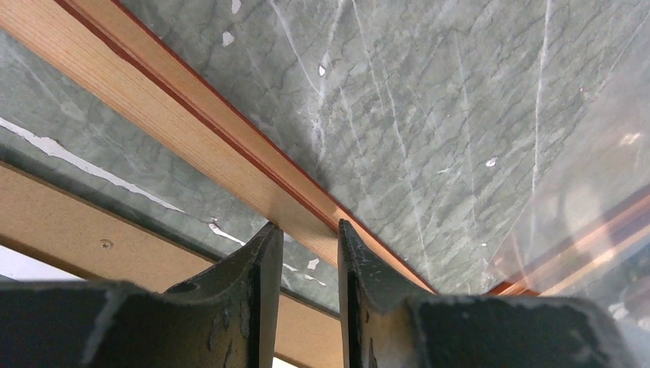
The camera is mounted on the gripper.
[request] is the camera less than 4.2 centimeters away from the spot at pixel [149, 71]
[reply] no
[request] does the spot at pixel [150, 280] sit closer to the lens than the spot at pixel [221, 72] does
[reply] no
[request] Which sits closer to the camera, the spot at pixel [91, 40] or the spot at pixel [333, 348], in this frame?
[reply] the spot at pixel [91, 40]
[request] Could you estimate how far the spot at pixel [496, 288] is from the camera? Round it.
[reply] about 26 centimeters
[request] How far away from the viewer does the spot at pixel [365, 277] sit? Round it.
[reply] about 8 centimeters
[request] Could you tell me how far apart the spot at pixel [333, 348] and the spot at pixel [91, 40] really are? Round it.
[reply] about 23 centimeters
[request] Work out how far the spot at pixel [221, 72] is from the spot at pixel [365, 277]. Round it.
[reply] about 8 centimeters
